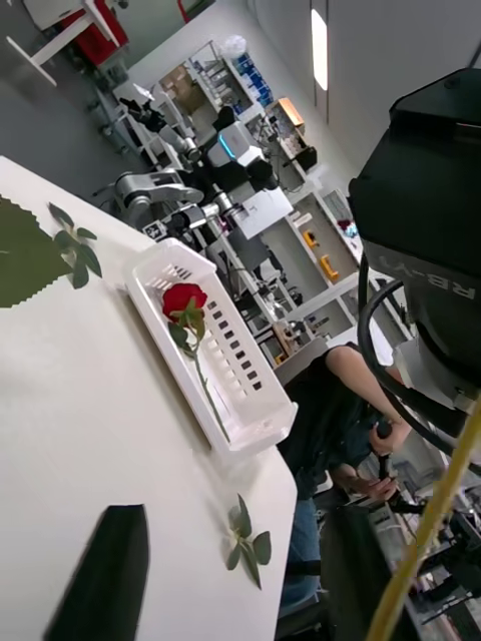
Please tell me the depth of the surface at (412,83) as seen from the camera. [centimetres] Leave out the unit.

338.8

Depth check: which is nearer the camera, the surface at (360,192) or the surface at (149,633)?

surface at (360,192)

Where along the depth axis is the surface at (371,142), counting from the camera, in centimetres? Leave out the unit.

475.3

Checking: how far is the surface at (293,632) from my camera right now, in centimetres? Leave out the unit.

99.4

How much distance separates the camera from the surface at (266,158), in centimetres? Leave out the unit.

217.7

